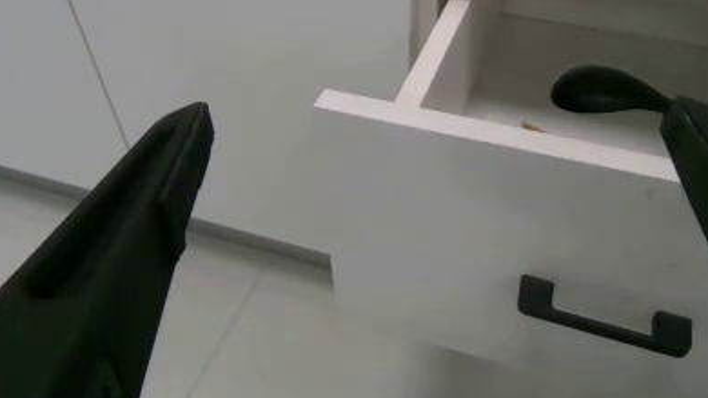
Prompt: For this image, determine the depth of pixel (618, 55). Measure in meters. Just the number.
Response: 0.618

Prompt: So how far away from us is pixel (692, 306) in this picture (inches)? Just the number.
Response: 13.3

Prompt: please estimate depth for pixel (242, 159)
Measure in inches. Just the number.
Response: 27.5

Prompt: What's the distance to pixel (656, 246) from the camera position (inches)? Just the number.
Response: 12.4

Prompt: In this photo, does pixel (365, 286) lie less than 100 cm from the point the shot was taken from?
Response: Yes

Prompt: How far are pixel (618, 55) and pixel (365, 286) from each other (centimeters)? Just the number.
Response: 39.5

